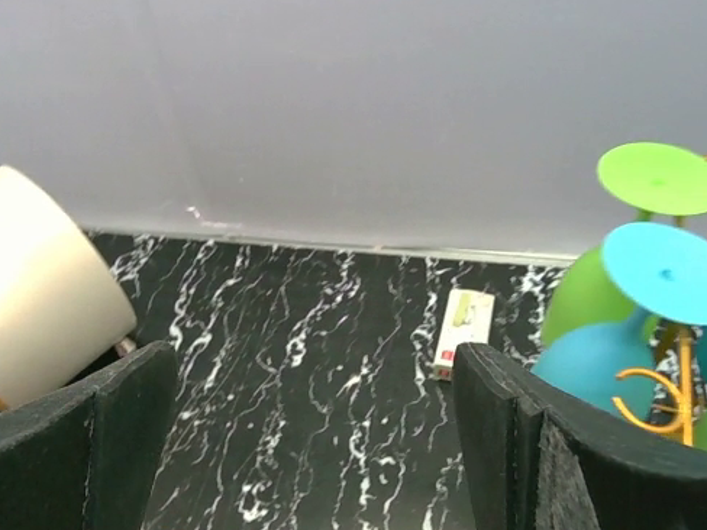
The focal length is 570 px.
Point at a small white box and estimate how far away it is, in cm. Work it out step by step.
Pixel: (467, 319)
Edge pixels: (441, 331), (486, 341)
Size in pixels = √((486 - 441)² + (341 - 331)²) = 46 px
Actual size ≈ 5.3 cm
Distance from the camera = focal length × actual size / size in pixels = 570 × 5.3 / 46 = 65.7 cm
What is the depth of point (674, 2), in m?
0.527
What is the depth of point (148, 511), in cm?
60.5
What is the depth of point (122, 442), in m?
0.108
